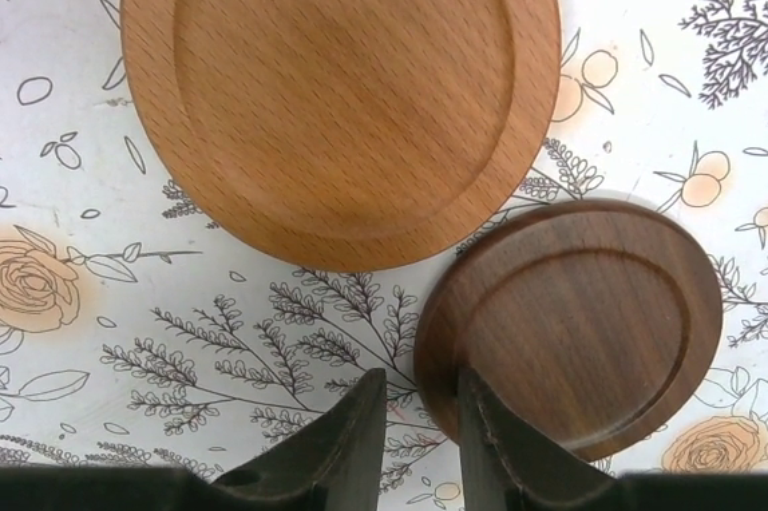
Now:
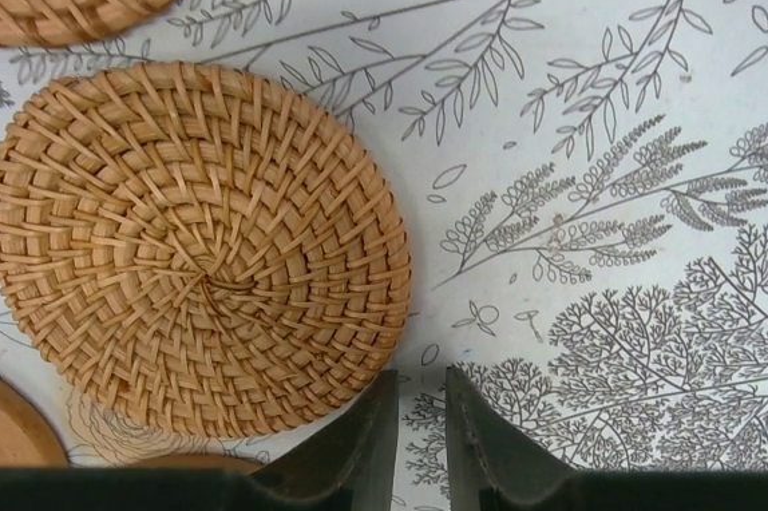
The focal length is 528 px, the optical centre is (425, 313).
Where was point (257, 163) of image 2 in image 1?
out of view
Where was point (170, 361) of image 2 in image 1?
out of view
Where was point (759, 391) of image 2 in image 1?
out of view
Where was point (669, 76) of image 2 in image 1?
out of view
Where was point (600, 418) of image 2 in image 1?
out of view
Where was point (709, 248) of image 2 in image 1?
out of view
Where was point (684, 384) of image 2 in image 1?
out of view
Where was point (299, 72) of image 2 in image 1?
out of view
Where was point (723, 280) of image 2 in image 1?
out of view
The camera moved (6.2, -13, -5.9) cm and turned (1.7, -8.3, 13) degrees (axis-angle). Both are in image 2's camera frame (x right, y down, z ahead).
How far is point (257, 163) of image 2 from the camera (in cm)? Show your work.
In image 1: out of view, so can't triangulate
Estimated depth ≈ 11.8 cm
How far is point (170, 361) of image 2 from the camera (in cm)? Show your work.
In image 1: out of view, so can't triangulate
Estimated depth ≈ 13.7 cm
